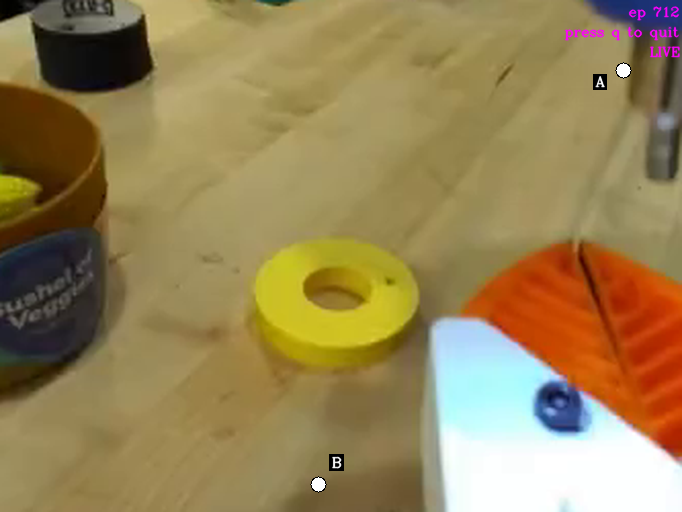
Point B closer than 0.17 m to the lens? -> No.
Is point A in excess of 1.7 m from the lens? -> No.
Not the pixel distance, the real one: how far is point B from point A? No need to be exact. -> 0.54 m.
